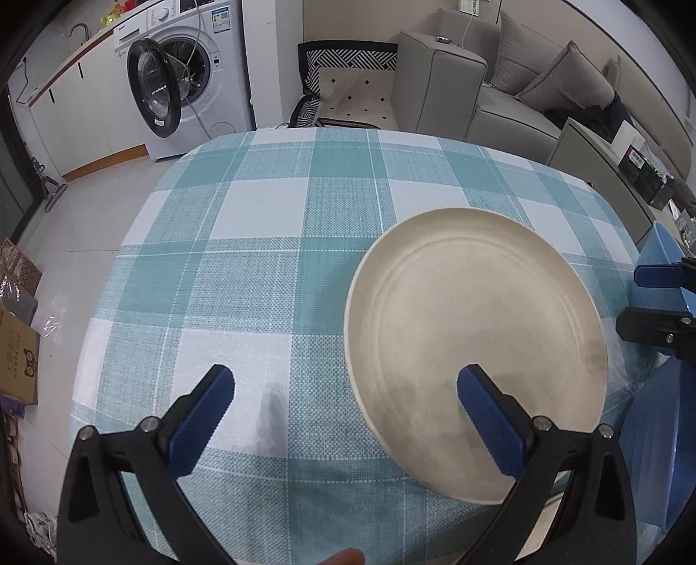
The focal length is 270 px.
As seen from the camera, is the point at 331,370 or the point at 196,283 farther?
the point at 196,283

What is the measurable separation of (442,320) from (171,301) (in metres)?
0.187

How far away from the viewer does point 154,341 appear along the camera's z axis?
0.146m

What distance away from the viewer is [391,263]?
0.546 ft

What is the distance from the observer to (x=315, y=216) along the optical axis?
8.15 inches

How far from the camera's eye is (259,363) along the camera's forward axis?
14.6 cm

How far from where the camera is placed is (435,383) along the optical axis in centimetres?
14.3

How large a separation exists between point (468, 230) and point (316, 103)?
153.0cm

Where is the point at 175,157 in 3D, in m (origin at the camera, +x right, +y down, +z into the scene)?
(-0.893, -0.688, 1.058)

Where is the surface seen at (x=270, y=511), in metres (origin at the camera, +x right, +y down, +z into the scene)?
(-0.041, 0.119, 0.102)

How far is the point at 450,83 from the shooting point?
1.943 ft

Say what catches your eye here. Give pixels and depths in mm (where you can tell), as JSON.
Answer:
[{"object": "washing machine", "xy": [187, 78]}, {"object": "grey sofa", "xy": [522, 87]}, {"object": "cream plate", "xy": [474, 348], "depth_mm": 154}, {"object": "teal checked tablecloth", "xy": [261, 261], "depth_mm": 183}]

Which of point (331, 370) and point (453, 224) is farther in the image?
point (453, 224)

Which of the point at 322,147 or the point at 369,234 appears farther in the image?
the point at 322,147

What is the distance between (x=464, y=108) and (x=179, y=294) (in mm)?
932

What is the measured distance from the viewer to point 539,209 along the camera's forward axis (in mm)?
237

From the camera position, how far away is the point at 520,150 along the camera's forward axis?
2.405 ft

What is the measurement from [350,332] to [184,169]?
0.898 ft
